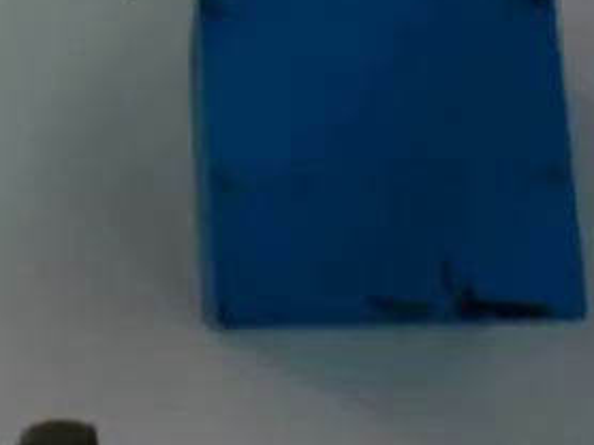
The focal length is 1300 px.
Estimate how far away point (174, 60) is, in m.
0.232
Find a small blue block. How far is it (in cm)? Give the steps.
Pixel: (379, 103)
Endpoints: (196, 149), (568, 139)
Size in the image = sqrt((568 - 196)**2 + (149 - 139)**2) = 372 px
True size ~ 5.0 cm
Distance = focal length * true size / size in the image = 1300 * 5.0 / 372 = 17.5 cm
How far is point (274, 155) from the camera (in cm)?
17.7
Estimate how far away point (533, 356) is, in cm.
22.3
